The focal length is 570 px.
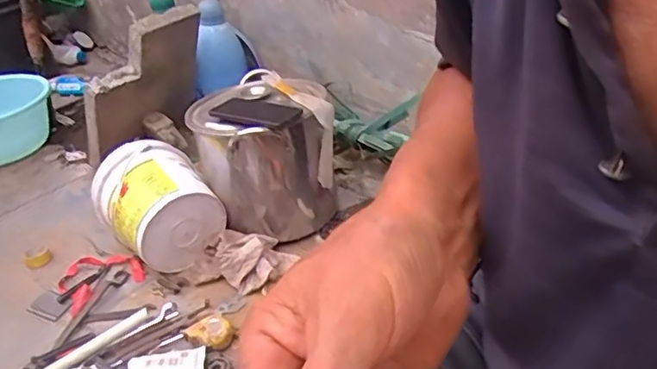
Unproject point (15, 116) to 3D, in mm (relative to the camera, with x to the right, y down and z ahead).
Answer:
(-807, -175, 1472)

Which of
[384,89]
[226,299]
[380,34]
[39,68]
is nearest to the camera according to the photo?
[226,299]

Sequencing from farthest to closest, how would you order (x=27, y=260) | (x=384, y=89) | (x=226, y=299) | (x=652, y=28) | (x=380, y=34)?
(x=384, y=89) > (x=380, y=34) > (x=27, y=260) > (x=226, y=299) > (x=652, y=28)

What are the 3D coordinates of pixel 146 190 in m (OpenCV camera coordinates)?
(-0.330, 0.010, 1.032)

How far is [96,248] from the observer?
3.887 feet

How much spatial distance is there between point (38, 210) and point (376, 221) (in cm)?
130.7

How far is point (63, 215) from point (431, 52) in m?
0.901

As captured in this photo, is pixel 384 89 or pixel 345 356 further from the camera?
pixel 384 89

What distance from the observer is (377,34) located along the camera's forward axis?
126.8 cm

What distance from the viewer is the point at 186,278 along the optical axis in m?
1.078

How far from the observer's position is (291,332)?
0.680ft

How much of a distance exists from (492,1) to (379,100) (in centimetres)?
118.8

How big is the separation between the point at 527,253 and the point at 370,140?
3.363 feet

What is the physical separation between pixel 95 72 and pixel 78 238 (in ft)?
3.843

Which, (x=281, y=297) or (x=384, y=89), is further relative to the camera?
(x=384, y=89)

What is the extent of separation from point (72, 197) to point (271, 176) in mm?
534

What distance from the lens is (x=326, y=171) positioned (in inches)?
42.93

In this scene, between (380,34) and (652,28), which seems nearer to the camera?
(652,28)

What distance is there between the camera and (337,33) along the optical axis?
1.315 m

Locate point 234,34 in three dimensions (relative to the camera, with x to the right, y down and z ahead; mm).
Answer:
(-247, -398, 1507)

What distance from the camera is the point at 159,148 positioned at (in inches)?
43.94

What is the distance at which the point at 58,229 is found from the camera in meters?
1.232

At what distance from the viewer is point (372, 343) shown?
0.189 metres
